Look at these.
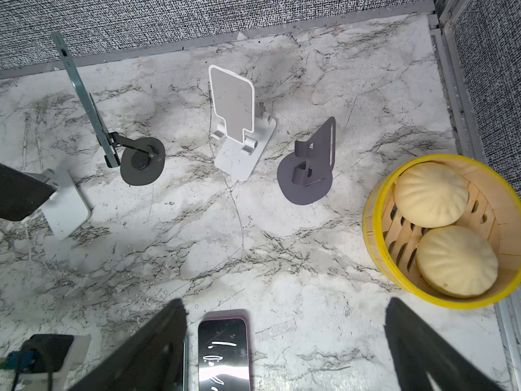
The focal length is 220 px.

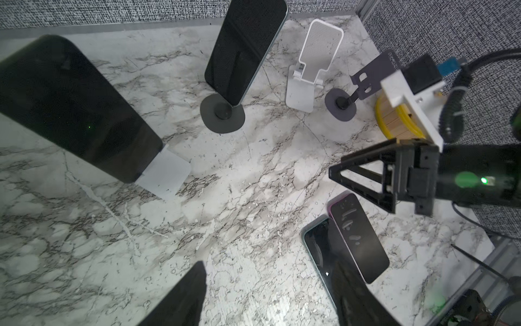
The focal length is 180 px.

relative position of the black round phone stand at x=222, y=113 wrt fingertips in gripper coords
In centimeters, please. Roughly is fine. left 8 cm, then up 2 cm, then forward 29 cm
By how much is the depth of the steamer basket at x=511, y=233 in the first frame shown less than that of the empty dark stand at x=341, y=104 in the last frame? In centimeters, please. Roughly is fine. 19 cm
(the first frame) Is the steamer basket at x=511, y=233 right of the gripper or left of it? right
